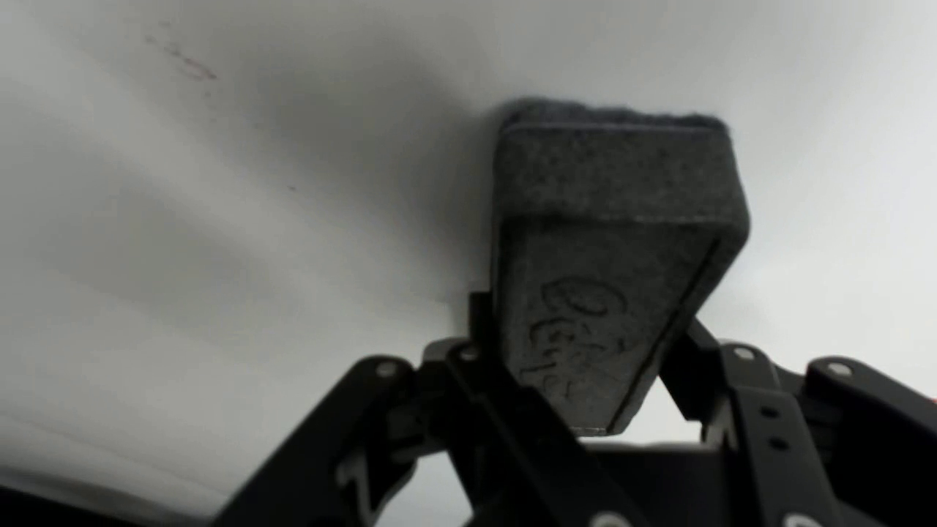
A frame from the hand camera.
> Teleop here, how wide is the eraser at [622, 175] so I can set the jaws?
around 47 millimetres
